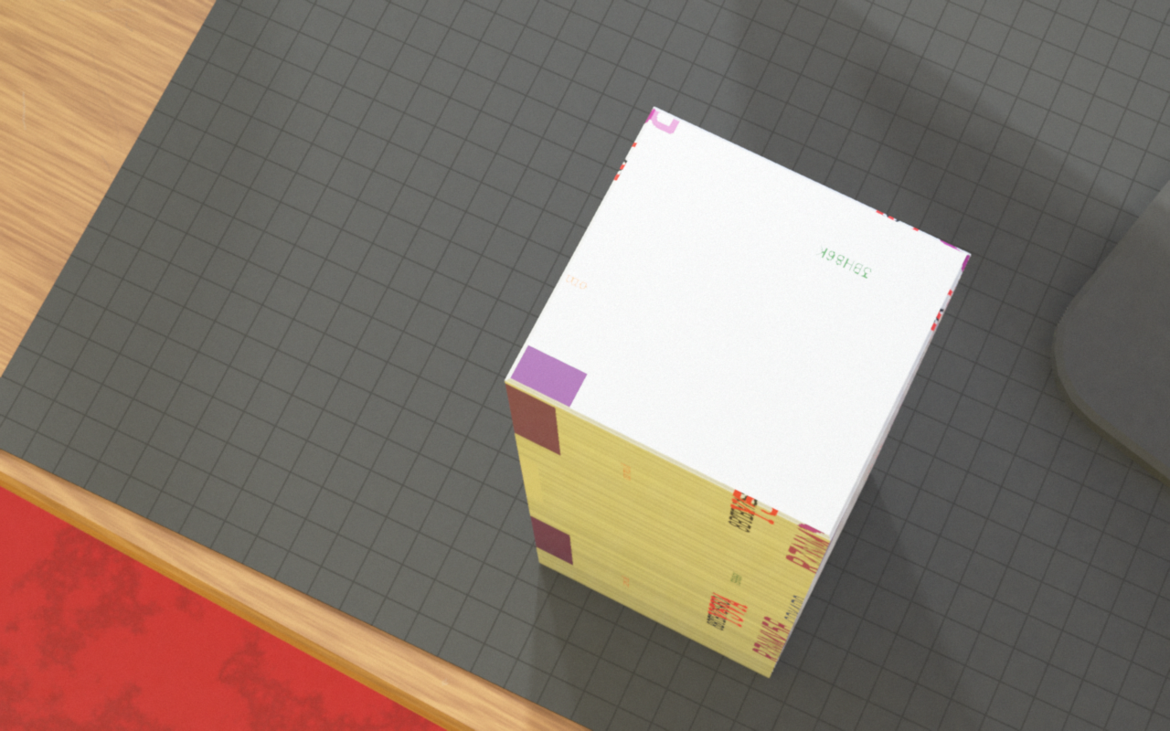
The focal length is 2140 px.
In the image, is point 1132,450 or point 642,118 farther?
point 642,118

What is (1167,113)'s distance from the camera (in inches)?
25.69

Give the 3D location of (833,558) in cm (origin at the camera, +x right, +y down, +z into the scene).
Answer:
(7.1, 5.5, 61.5)

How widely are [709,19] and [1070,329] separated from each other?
5.78 inches

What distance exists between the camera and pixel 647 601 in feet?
1.929

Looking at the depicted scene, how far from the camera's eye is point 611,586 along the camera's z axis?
0.593 meters

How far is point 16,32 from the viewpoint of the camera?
669 millimetres

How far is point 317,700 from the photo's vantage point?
1442mm

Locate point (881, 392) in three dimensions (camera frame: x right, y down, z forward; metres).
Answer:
(0.060, 0.005, 0.434)

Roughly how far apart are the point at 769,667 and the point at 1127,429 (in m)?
0.126

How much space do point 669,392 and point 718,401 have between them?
1.0 cm

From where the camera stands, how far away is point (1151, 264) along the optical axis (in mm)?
628

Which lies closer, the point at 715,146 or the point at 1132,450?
the point at 715,146

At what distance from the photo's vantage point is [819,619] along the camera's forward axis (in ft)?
2.002

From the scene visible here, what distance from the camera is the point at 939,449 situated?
2.047 ft

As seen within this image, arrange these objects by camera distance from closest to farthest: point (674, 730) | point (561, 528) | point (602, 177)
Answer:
point (561, 528)
point (674, 730)
point (602, 177)

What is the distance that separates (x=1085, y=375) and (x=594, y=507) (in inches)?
7.21
